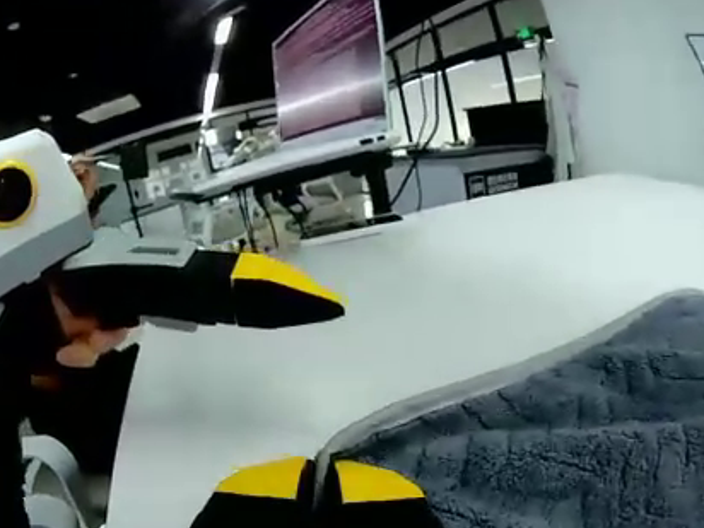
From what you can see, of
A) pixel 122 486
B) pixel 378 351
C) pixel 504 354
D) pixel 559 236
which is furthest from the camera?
pixel 559 236

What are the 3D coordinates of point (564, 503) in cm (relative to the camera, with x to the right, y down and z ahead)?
(7.8, 8.0, 9.0)

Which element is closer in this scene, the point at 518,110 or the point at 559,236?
the point at 559,236

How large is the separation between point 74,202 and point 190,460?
0.141 meters

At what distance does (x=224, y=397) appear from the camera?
196 mm

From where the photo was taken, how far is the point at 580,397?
0.437ft

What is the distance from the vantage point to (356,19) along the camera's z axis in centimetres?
40.4

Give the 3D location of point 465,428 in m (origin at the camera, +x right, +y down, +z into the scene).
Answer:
(0.047, 0.064, 0.129)

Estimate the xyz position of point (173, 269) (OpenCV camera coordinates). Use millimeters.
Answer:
(-76, 1, 141)

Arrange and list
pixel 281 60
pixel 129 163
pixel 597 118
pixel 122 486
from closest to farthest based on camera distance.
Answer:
pixel 122 486 < pixel 281 60 < pixel 597 118 < pixel 129 163

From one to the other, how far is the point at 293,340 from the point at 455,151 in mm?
2386

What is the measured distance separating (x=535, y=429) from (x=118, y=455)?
0.684 feet

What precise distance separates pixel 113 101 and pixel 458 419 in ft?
18.613

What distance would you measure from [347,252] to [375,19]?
302mm

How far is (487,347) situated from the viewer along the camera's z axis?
20.4cm

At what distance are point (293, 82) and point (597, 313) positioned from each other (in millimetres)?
586

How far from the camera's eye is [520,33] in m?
2.879

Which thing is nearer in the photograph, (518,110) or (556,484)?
(556,484)

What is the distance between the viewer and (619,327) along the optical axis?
171mm

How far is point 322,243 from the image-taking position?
1.655 ft

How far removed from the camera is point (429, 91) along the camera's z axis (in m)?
4.468

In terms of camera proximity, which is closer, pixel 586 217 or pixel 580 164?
pixel 586 217

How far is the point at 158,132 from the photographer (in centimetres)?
558.6
